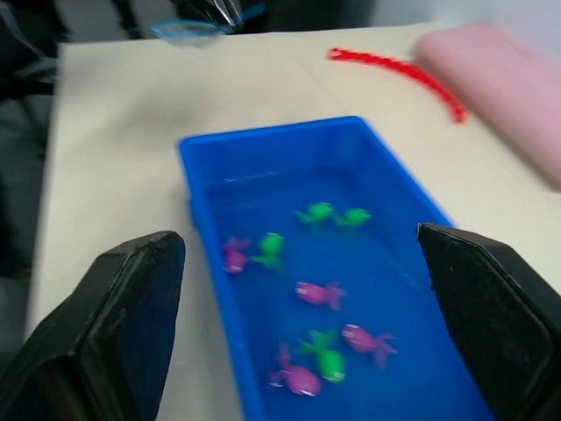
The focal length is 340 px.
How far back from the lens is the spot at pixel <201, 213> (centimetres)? About 25.0 centimetres.
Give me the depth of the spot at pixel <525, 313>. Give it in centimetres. I'd estimate 5.9 centimetres.
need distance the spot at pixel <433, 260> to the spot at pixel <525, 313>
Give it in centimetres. Just about 3.1 centimetres.
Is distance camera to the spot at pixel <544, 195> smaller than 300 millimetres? no
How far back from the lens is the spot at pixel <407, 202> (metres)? 0.303 metres, roughly.
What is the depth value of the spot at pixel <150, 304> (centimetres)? Estimated at 6.9 centimetres.
